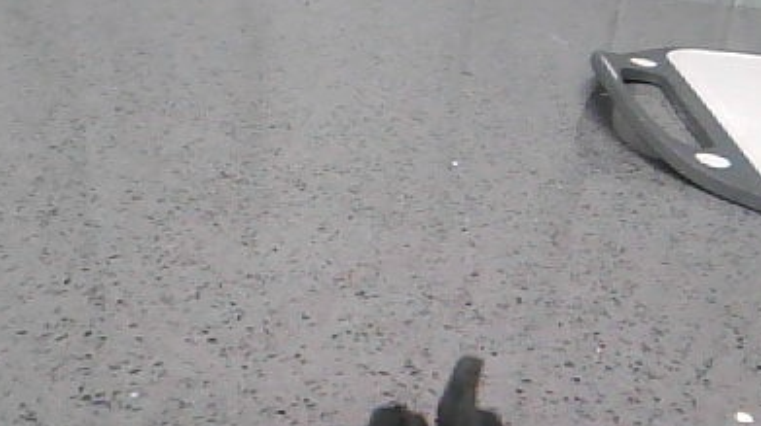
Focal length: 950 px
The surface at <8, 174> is 0 cm above the countertop.
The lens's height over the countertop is 15 cm.
